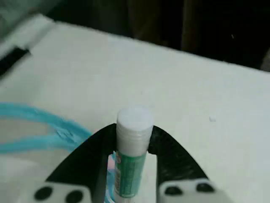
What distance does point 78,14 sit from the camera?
87.3 cm

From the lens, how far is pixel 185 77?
17.18 inches

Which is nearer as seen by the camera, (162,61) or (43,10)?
(162,61)

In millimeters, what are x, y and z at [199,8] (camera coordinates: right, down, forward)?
(328, -505, 1036)

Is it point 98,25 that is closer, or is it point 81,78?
point 81,78

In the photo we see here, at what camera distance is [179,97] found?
1.333ft

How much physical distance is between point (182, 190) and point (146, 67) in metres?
0.405

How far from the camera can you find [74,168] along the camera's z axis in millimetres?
93

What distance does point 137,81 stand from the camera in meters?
0.443

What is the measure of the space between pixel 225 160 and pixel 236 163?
0.66 inches

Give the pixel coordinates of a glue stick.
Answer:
[131, 165]

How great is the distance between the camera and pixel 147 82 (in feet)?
1.442

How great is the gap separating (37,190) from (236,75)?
441 millimetres

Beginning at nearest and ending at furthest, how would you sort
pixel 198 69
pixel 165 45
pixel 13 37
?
pixel 198 69
pixel 13 37
pixel 165 45

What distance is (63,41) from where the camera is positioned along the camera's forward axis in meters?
0.558

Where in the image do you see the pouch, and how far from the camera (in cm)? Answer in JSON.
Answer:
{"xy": [29, 127], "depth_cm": 40.1}

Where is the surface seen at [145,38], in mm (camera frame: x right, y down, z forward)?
(43, -443, 1344)

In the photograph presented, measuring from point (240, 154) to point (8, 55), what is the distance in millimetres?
623

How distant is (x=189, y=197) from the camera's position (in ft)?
0.249
